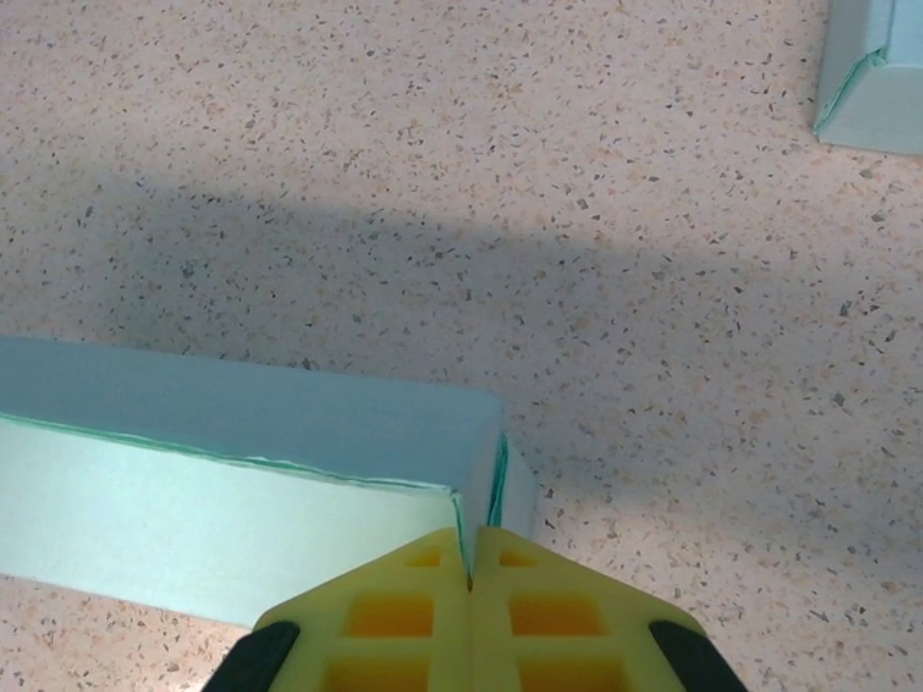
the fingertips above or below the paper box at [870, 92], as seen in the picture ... Below.
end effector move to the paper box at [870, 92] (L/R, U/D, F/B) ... 128 mm right, 67 mm up, 129 mm forward.
